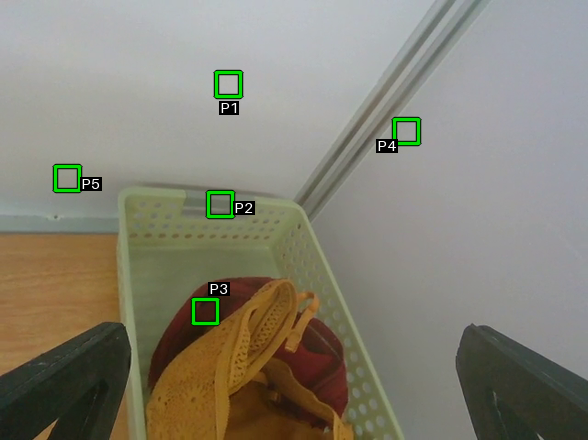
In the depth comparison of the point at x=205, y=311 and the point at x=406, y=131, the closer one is the point at x=205, y=311.
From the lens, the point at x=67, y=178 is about 0.351 m away.
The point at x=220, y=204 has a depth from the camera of 0.393 m.
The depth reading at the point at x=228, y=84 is 0.341 m.
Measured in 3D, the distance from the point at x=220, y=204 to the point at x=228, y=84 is 0.124 m.
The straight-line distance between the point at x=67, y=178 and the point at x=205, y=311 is 0.199 m.
